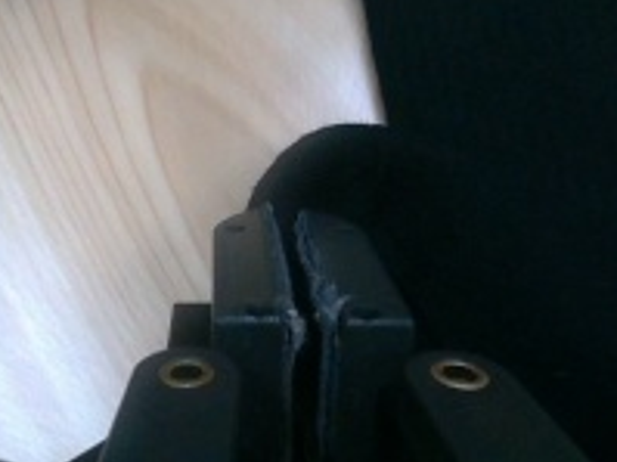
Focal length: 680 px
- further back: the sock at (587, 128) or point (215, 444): the sock at (587, 128)
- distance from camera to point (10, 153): 13.0 cm
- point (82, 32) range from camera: 14.1 cm
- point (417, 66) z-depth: 14.0 cm
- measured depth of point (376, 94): 13.9 cm
